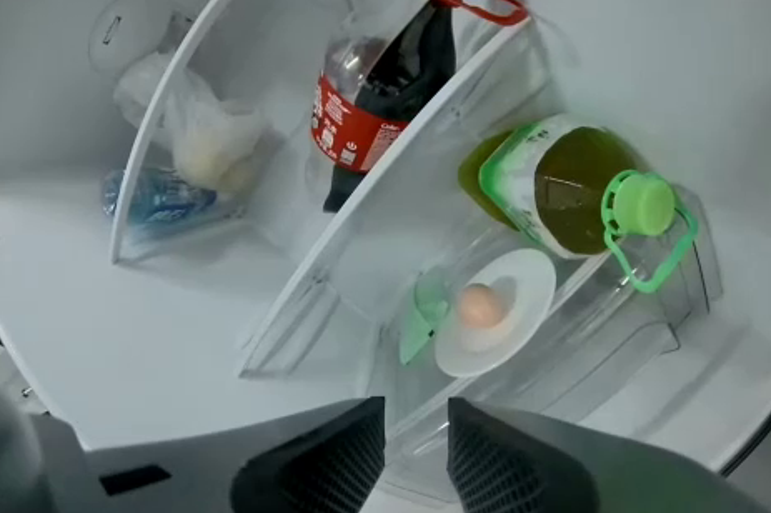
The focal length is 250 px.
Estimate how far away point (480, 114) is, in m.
0.307
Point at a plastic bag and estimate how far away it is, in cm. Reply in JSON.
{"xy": [208, 135], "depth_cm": 23.8}
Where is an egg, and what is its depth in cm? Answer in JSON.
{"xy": [480, 307], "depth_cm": 22.9}
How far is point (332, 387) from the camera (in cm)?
31.5
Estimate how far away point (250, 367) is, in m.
0.246
